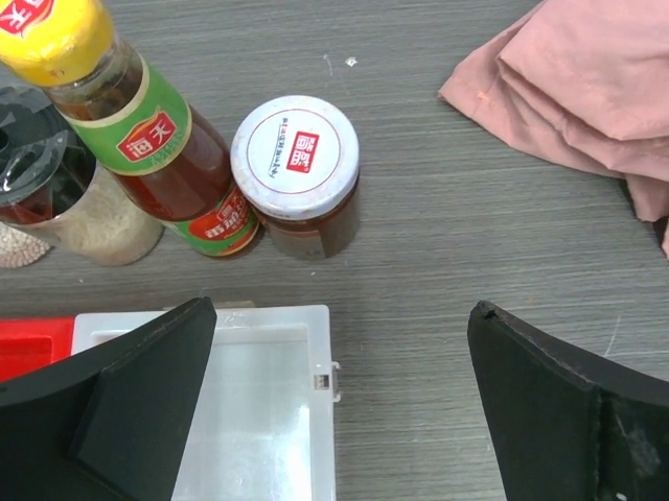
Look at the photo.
Estimate how far from the lens the spot at [171, 53] is. (in inches) About 13.7in
Report the point-to-point distance between the spot at [124, 108] and the spot at [294, 218]. (in inches) About 3.4in
what is distance of the spot at [291, 313] to the camera
(in inches) About 8.3in
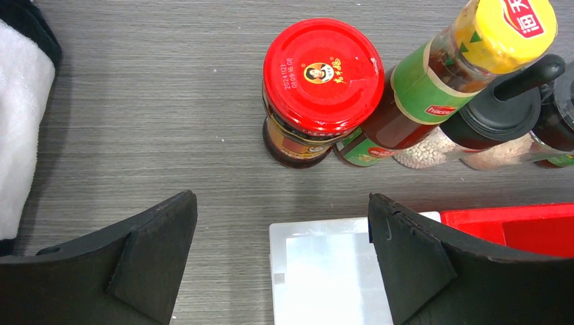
Estimate how far from the lens the spot at [413, 182] is. (in inches) About 11.3in
Report the point-to-point distance between the spot at [514, 55] and the spot at [470, 114]. (in inches) About 3.5in
what is distance of the spot at [470, 114] to the camera
(in inches) About 7.3in
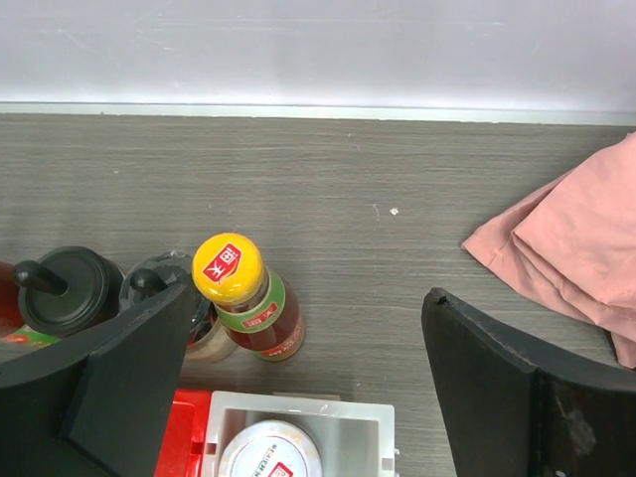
Estimate how far from the lens the spot at [504, 93] is. (in inches) About 17.5in
Report the point-to-point distance between the spot at [611, 174] and the spot at [504, 93]. (in inches) About 5.6in
what is distance of the spot at [116, 103] to the camera
(in inches) About 18.7in
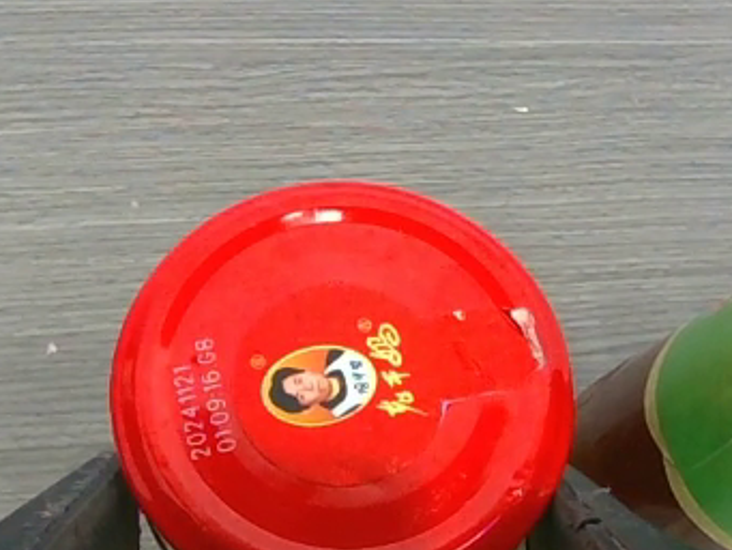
Estimate how far from the lens the spot at [200, 499] is. (in inches) About 4.6in
Report the point-to-point distance between the spot at [529, 548] and the spot at [456, 510]. (in inches) About 1.3in
what is distance of the spot at [359, 409] to the camera
(in inches) About 4.9in
